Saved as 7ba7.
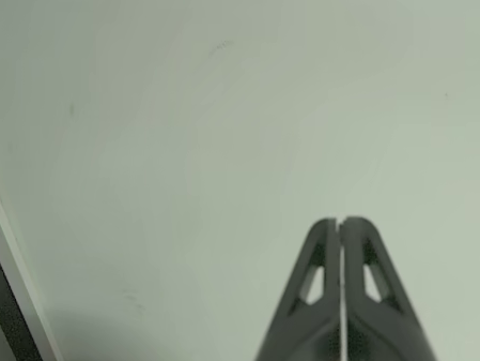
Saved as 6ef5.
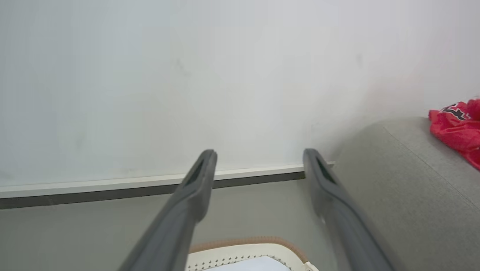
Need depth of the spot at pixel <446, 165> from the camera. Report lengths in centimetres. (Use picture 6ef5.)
Along the camera's viewing axis, the spot at pixel <446, 165> is 38.1 centimetres out.

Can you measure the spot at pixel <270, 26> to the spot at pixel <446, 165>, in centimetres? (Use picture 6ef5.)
From the spot at pixel <270, 26> to the spot at pixel <446, 165> it is 44.4 centimetres.

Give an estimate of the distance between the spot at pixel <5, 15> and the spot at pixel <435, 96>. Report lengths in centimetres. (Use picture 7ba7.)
The spot at pixel <5, 15> and the spot at pixel <435, 96> sit about 46.2 centimetres from each other.

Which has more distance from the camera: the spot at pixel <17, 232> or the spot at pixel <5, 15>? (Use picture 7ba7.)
Of the spot at pixel <5, 15> and the spot at pixel <17, 232>, the one farther from the camera is the spot at pixel <17, 232>.

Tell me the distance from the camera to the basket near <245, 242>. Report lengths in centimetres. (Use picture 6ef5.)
From where the picture was taken, the basket near <245, 242> is about 40.8 centimetres away.

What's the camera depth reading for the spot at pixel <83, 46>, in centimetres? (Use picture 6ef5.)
From the look of it, the spot at pixel <83, 46> is 38.2 centimetres from the camera.

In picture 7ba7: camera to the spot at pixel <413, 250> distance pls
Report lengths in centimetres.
The range from the camera to the spot at pixel <413, 250> is 65.3 centimetres.

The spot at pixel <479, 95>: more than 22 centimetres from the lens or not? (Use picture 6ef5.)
Yes

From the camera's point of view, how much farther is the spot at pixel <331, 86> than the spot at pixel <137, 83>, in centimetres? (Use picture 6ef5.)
Compared with the spot at pixel <137, 83>, the spot at pixel <331, 86> is farther from the lens by 12.2 centimetres.

